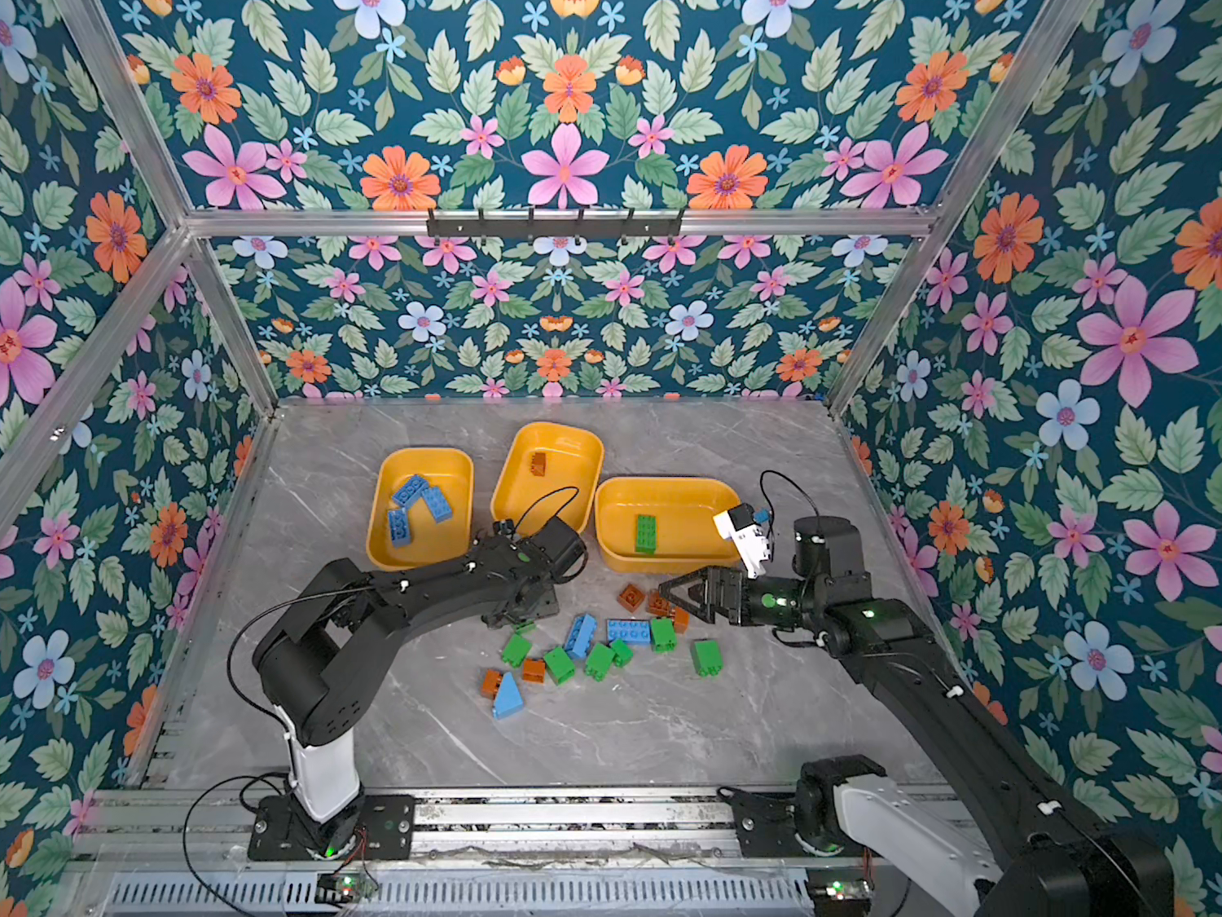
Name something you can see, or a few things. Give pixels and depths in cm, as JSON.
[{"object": "blue long lego brick", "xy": [417, 484], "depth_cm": 106.4}, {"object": "green lego brick", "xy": [708, 657], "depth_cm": 89.1}, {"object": "blue lego brick", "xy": [581, 627], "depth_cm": 89.4}, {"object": "brown lego brick cluster", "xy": [630, 597], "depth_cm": 94.2}, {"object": "blue sloped lego brick", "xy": [507, 702], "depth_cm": 83.0}, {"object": "green lego small brick", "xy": [600, 658], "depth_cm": 86.5}]
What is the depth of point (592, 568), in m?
0.984
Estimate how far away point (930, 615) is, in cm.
98.6
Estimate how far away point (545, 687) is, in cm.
87.1
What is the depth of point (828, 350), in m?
1.168
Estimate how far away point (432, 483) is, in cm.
108.1
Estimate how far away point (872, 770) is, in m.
0.653
